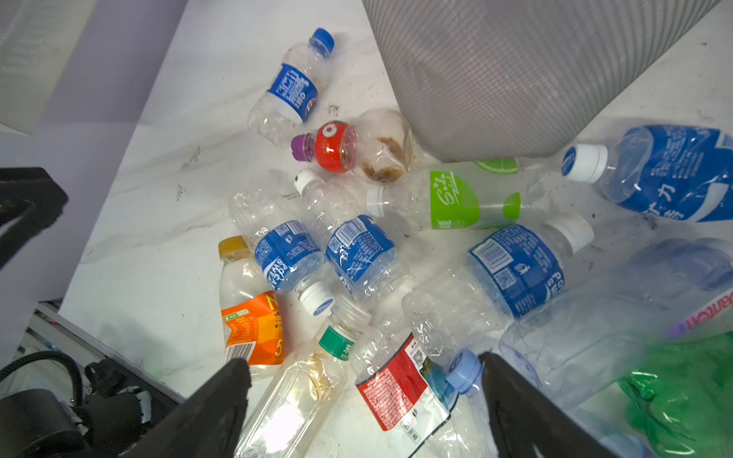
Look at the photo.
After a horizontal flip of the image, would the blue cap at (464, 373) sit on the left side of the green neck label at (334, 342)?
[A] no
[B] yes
B
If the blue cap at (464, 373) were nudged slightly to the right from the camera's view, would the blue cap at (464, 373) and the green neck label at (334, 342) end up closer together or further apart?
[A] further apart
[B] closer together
A
